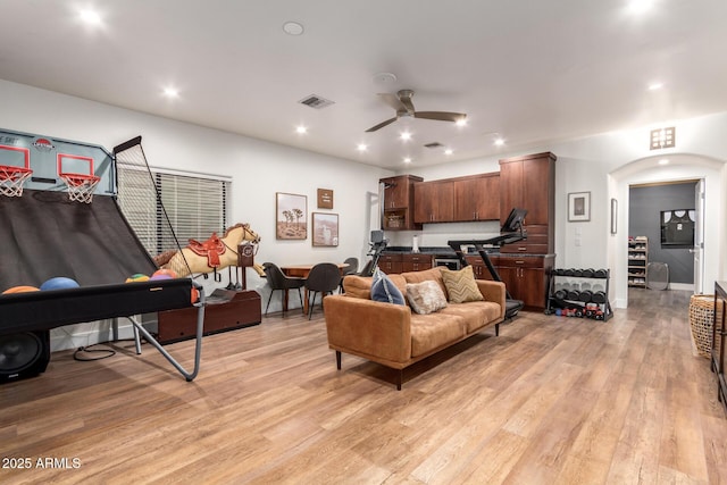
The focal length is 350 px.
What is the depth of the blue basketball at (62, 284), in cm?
233.8
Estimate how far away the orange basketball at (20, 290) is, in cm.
217.1
